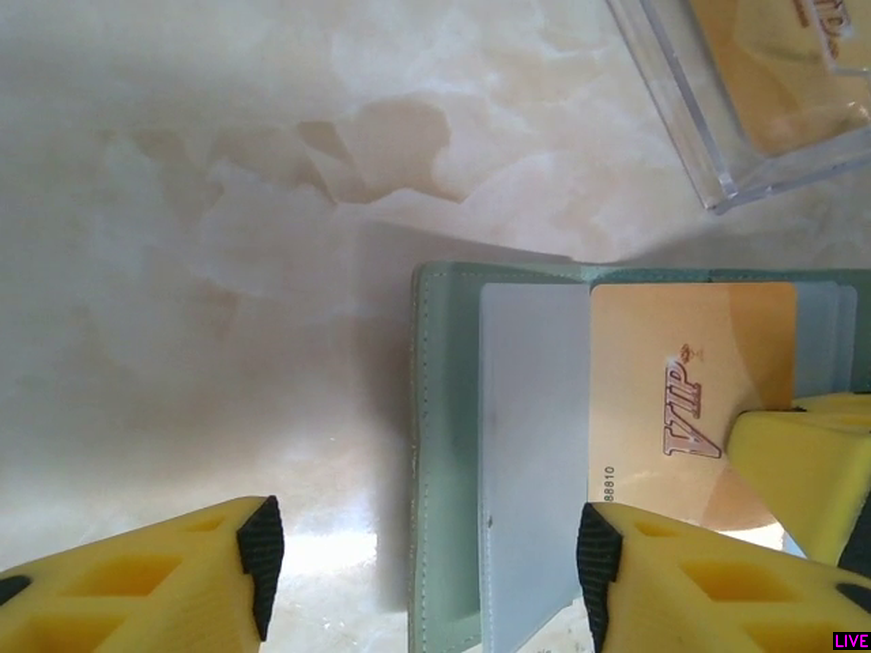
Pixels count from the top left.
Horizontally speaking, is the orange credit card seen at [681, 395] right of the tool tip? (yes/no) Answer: yes
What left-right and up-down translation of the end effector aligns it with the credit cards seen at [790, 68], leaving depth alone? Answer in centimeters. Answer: right by 10.3 centimetres, up by 7.3 centimetres
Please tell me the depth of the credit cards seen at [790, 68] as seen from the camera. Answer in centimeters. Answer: 15.2 centimetres
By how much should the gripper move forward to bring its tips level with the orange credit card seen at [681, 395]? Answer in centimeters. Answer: 6.1 centimetres
